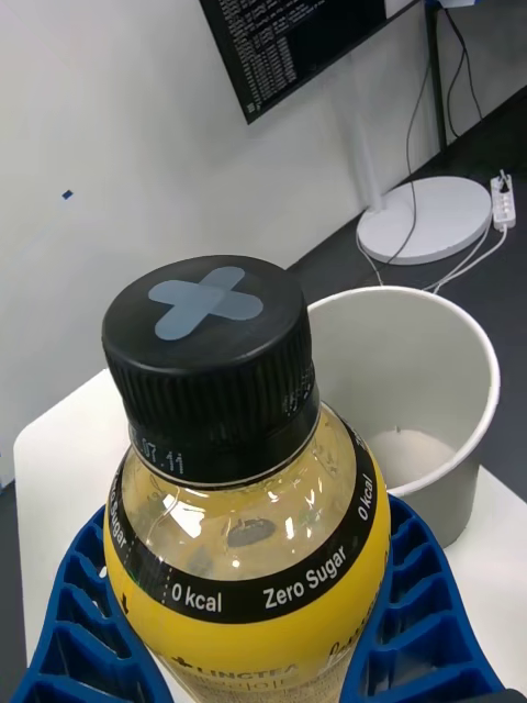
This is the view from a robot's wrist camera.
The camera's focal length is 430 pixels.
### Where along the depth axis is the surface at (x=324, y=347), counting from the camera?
Approximately 45.7 centimeters.

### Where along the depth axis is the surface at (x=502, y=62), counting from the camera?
Approximately 212.1 centimeters.

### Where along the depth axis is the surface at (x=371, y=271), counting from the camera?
Approximately 191.2 centimeters.

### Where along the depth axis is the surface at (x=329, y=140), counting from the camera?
Approximately 183.9 centimeters.

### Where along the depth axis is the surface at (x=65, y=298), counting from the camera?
Approximately 161.2 centimeters.

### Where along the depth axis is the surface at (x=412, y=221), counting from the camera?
Approximately 194.8 centimeters.

